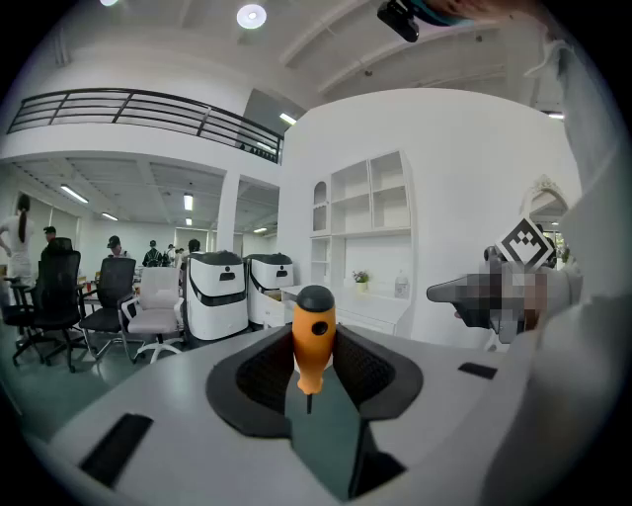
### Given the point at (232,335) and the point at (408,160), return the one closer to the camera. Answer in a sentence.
The point at (408,160) is nearer.

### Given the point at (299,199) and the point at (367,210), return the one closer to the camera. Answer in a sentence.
The point at (367,210) is nearer.

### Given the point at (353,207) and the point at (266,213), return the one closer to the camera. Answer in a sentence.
The point at (353,207) is nearer.

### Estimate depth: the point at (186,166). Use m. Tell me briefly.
Close to 1.60 m.

